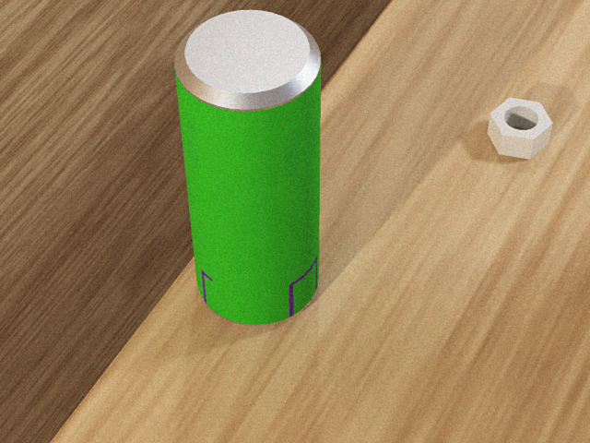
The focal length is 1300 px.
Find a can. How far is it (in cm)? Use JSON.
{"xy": [252, 162], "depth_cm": 47.5}
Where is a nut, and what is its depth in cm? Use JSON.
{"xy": [520, 118], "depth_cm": 62.8}
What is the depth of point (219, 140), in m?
0.469
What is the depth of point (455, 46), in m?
0.671
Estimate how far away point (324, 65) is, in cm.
129.1
